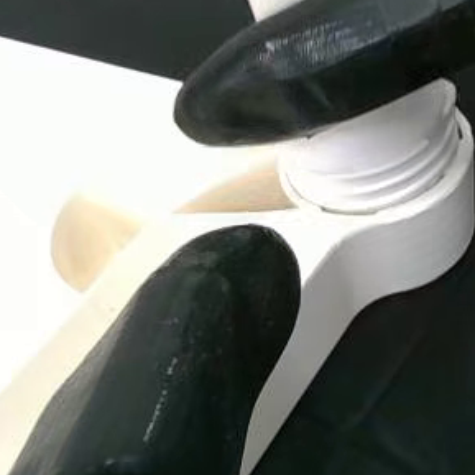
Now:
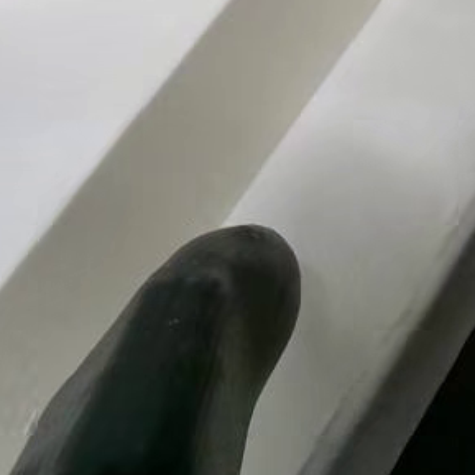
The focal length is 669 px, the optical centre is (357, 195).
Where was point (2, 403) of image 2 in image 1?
out of view
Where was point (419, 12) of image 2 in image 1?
hidden
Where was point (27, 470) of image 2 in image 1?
on the gripper
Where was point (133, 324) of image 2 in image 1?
on the gripper
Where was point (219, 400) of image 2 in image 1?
on the gripper
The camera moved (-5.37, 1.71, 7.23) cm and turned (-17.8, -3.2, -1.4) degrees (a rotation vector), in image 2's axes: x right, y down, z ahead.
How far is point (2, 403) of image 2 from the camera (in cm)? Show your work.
In image 1: out of view, so can't triangulate
Depth by eye ≈ 10.2 cm
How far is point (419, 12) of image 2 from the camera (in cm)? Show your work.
In image 1: hidden, so can't triangulate
Depth by eye ≈ 15.6 cm
